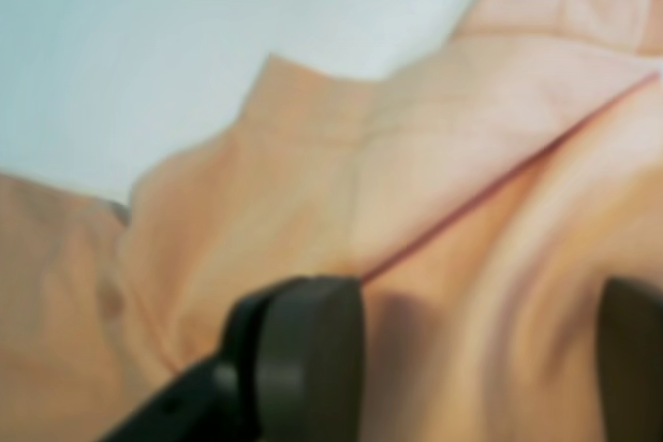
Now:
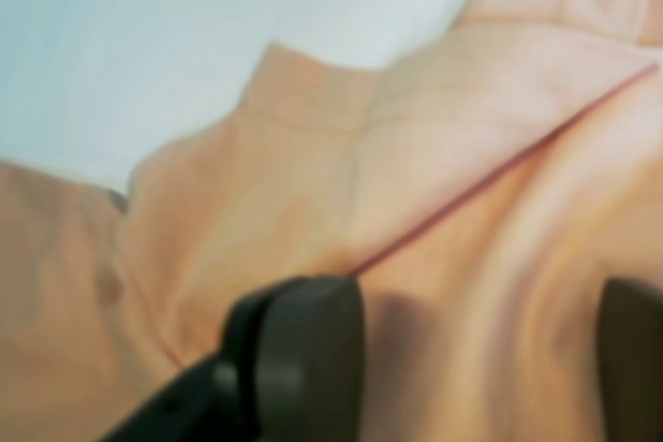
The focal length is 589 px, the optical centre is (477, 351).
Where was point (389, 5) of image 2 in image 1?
[388, 11]
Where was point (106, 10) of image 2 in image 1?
[105, 18]
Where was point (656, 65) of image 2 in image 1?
[656, 74]
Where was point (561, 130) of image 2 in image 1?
[562, 140]
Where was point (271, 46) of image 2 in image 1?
[271, 58]
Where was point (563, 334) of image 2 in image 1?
[565, 341]
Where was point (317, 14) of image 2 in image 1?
[315, 21]
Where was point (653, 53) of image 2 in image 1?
[654, 61]
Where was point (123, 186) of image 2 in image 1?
[125, 198]
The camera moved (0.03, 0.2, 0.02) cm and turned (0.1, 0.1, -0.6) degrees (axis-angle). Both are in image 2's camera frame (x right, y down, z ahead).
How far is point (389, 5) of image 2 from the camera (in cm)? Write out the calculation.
Same point in image 1: (388, 11)
Lens distortion: small
Without the rotation = (388, 11) rotated by (-0.1, -0.1, 0.6) degrees = (391, 11)
Shift in y = 11 - 5 = 6 px, too small to triangulate
Depth: about 17.3 cm
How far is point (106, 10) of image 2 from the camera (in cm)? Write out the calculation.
Same point in image 1: (105, 18)
Lens distortion: small
Without the rotation = (105, 18) rotated by (-0.1, -0.1, 0.6) degrees = (107, 15)
Shift in y = 15 - 10 = 5 px, too small to triangulate
Depth: about 20.1 cm
